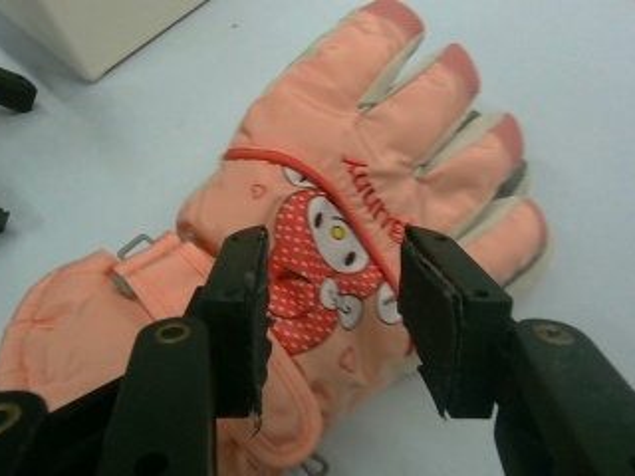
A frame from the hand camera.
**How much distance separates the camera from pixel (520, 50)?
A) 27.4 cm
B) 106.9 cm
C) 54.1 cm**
A)

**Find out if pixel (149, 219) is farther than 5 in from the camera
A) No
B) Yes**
B)

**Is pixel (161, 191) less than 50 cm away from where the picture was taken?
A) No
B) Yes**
B)

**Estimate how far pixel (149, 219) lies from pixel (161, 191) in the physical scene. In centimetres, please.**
1.8 cm

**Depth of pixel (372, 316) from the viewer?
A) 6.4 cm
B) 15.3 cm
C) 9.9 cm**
B)

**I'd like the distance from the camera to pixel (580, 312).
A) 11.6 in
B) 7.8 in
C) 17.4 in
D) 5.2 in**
B)

